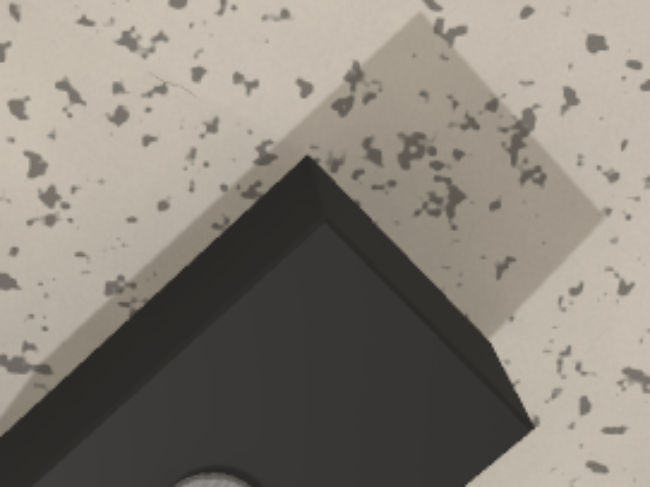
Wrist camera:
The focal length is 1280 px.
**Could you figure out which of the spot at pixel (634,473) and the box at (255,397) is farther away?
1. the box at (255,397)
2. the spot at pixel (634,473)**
2. the spot at pixel (634,473)

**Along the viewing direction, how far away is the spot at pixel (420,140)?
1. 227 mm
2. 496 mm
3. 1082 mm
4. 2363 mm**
1. 227 mm

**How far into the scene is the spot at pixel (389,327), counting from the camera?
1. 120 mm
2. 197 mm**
2. 197 mm

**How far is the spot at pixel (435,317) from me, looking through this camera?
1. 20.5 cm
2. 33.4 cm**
1. 20.5 cm

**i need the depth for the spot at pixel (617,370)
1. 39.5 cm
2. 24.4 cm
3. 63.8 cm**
2. 24.4 cm

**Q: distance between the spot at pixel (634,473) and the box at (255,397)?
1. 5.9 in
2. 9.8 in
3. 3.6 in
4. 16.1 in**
3. 3.6 in

